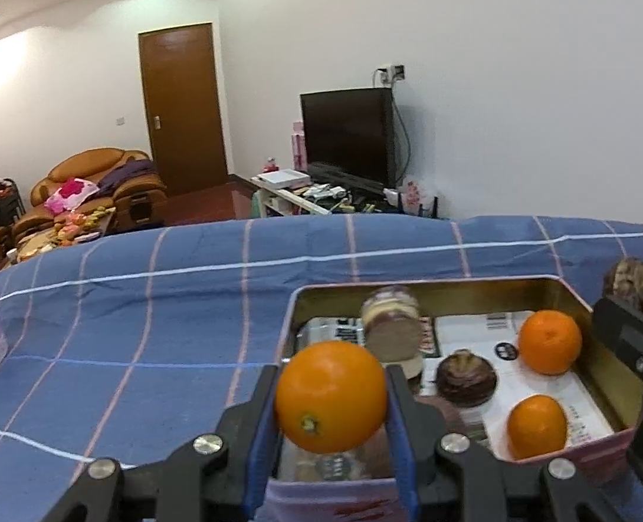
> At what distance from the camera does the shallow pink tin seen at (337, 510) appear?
12 centimetres
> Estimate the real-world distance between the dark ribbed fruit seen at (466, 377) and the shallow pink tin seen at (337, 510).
11 centimetres
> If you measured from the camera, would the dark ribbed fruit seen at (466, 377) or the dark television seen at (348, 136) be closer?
the dark ribbed fruit
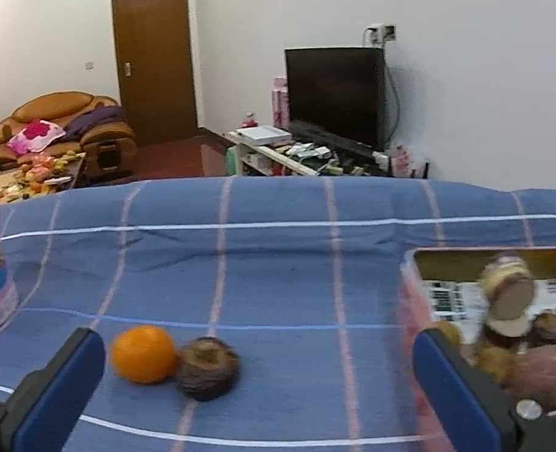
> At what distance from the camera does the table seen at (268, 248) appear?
29 centimetres
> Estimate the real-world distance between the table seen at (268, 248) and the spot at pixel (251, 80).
284 centimetres
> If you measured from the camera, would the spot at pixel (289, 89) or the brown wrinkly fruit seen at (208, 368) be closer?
the brown wrinkly fruit seen at (208, 368)
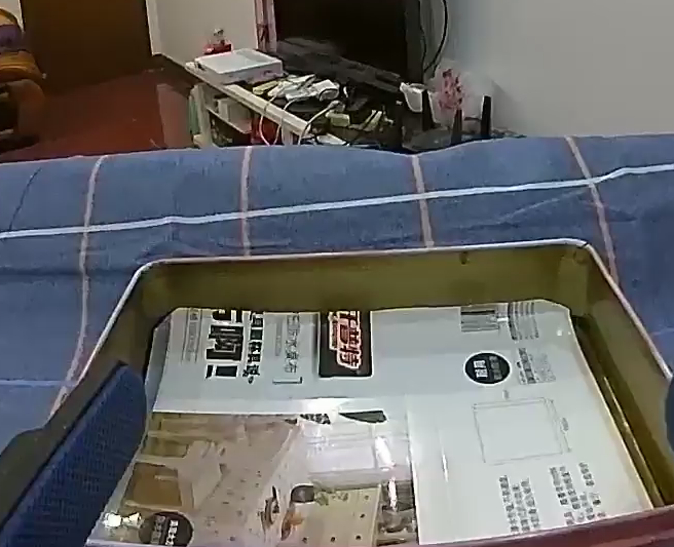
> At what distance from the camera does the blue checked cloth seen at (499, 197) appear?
31 centimetres
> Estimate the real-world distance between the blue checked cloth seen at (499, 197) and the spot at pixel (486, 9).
126 centimetres
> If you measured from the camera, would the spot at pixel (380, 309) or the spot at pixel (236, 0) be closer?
the spot at pixel (380, 309)
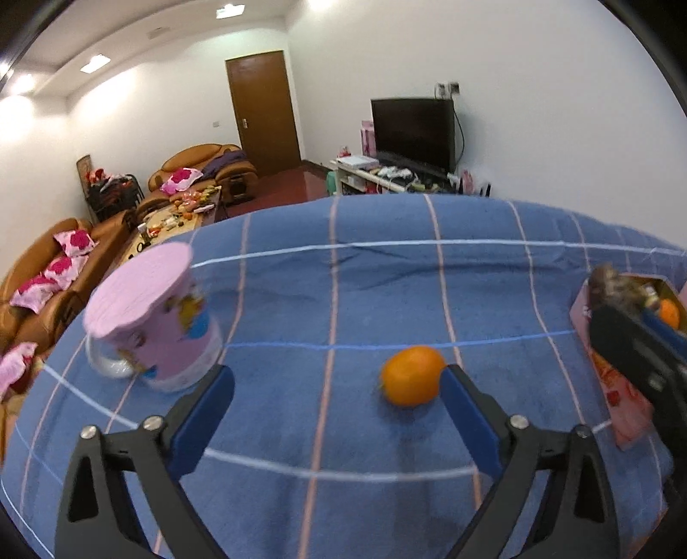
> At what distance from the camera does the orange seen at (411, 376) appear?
14 centimetres
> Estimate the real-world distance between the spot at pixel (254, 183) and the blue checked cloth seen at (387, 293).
302 centimetres
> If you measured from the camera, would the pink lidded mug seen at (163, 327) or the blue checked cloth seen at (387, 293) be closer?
the pink lidded mug
